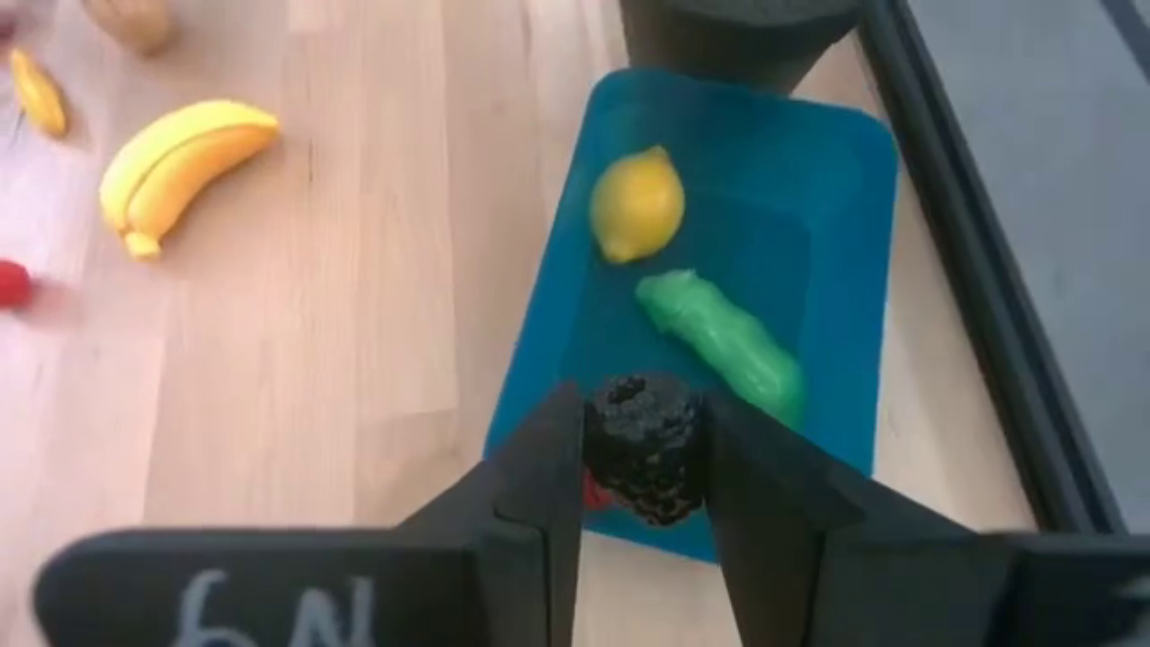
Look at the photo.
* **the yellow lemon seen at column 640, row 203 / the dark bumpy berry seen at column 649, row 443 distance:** 17.9 cm
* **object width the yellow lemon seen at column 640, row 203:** 4.5 cm
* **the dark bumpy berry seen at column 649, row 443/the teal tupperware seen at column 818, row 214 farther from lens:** the teal tupperware
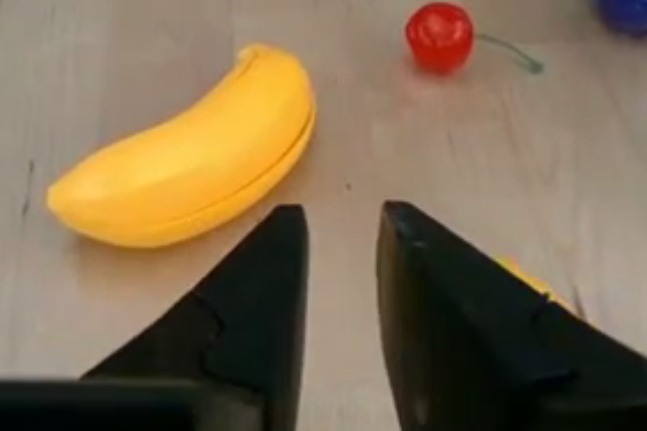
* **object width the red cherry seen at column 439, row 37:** 2.4 cm
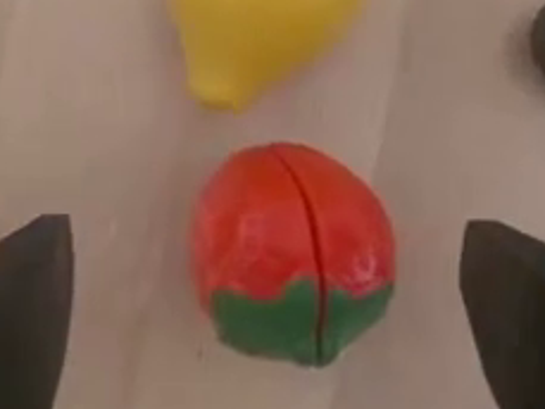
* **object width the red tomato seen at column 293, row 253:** 4.0 cm
